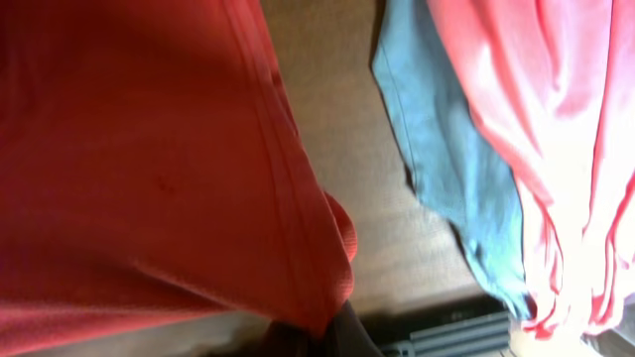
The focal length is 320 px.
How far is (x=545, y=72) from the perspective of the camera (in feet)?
0.63

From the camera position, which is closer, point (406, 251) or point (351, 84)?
point (351, 84)

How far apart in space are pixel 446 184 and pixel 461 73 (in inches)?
3.54

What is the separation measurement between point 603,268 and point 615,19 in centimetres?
21.5

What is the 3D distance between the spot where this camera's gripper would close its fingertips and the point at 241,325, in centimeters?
27.1

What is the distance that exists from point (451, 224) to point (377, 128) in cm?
11.6

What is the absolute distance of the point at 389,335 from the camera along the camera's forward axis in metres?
0.33

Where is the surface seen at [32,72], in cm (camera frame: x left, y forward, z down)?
(17.3, 19.6, -6.4)

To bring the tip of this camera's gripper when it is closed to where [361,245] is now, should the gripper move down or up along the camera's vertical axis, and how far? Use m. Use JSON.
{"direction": "down", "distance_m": 0.027}

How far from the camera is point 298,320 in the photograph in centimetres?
6.7

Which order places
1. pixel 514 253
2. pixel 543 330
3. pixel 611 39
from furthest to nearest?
pixel 543 330
pixel 514 253
pixel 611 39

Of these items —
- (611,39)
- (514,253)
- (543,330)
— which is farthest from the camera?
(543,330)

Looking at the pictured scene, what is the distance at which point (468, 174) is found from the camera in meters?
0.24

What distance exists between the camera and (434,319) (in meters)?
0.33

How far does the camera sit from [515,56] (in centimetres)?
18.5

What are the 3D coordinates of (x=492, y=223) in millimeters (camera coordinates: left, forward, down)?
(-140, 252, 36)

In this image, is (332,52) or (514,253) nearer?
(332,52)

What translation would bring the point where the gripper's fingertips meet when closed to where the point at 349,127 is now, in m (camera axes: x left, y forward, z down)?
(-0.027, 0.150, -0.073)

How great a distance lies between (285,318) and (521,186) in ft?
0.76

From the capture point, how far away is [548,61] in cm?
18.9

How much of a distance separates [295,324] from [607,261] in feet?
1.11

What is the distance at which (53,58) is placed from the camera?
0.640ft

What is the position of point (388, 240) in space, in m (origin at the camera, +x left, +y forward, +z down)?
(-0.067, 0.291, 0.057)

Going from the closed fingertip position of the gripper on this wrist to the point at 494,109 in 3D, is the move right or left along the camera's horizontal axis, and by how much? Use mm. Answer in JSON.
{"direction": "right", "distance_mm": 111}

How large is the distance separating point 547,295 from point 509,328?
5.1 centimetres

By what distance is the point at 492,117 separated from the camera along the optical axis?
0.651 ft

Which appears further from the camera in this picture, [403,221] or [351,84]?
[403,221]
